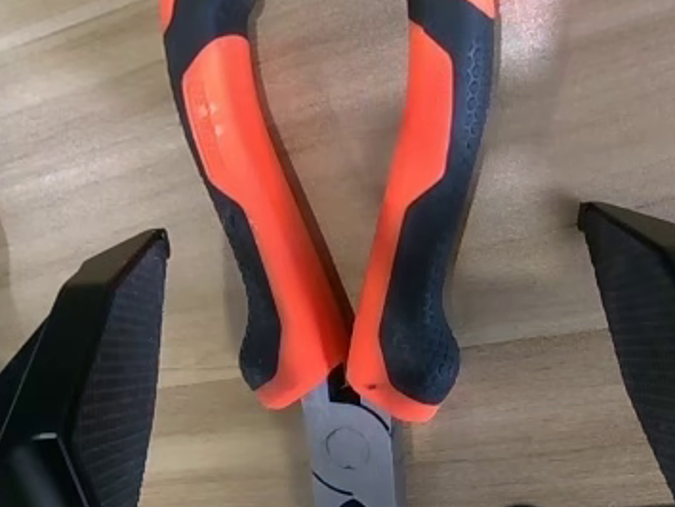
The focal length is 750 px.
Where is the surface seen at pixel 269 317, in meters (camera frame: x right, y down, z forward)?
(-0.012, 0.012, 0.140)

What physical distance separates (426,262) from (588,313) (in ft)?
0.11

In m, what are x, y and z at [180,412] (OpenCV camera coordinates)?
(-0.036, 0.036, 0.174)

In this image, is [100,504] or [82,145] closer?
[100,504]

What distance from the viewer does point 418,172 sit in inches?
4.92

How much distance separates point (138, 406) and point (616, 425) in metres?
0.09

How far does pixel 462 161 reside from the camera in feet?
0.41

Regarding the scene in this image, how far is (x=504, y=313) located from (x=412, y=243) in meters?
0.03

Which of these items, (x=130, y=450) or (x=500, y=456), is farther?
(x=500, y=456)

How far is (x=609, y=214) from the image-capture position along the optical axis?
117 millimetres

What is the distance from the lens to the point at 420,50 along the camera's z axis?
0.12 m

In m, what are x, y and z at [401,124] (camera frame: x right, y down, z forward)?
(0.012, -0.024, 0.141)

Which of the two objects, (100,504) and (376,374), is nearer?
(100,504)

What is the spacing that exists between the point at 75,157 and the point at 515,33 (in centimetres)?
10.0

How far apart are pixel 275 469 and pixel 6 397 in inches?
3.60

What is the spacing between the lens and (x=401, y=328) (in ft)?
0.43

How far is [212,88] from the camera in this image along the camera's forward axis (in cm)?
13.3

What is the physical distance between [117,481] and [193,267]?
0.07 meters

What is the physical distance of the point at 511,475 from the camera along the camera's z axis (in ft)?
0.50

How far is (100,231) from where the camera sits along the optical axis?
0.17 m

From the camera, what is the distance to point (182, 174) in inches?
6.31
